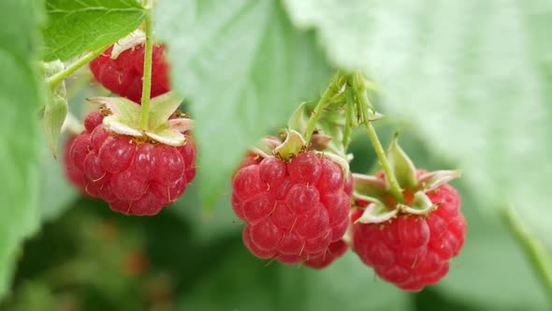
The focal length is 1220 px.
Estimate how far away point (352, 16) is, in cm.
16.3
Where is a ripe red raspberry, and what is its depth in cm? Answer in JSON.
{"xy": [132, 169], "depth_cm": 19.6}
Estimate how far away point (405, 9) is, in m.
0.16
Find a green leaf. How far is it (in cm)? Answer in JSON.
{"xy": [54, 109], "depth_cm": 19.5}
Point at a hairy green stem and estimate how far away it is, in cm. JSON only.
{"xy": [373, 135], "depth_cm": 19.8}
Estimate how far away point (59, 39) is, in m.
0.19
